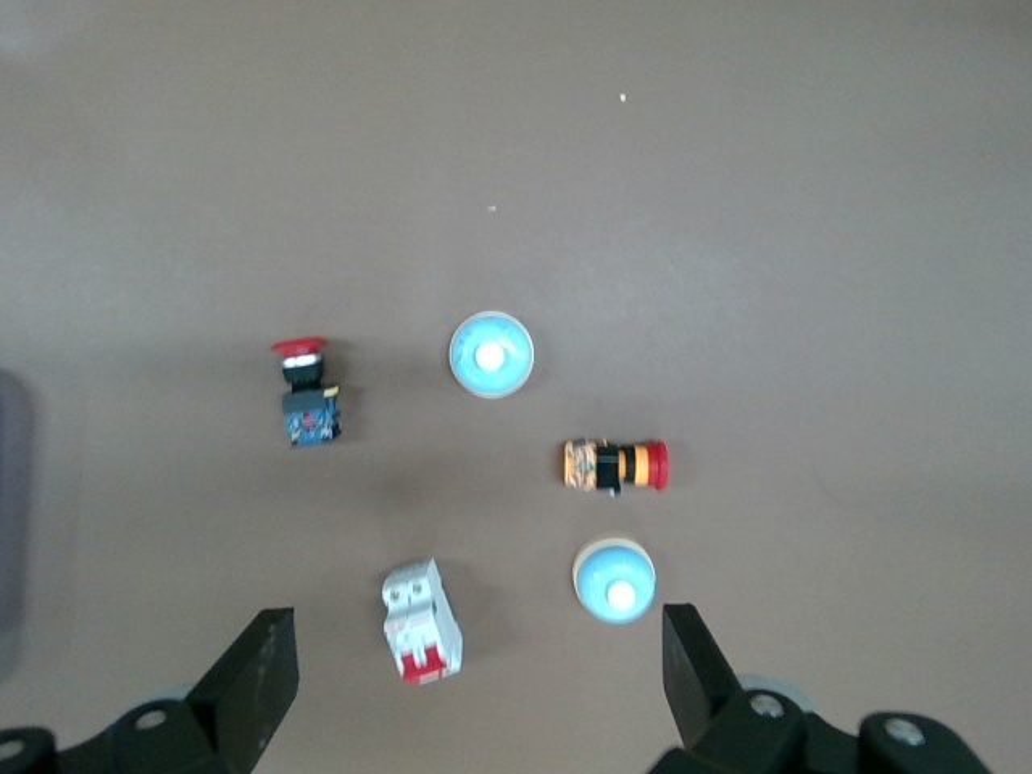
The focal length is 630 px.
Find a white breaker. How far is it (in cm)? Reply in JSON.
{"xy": [421, 628], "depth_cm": 43.6}
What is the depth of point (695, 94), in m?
0.467
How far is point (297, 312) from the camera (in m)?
0.479
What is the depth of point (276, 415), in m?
0.486
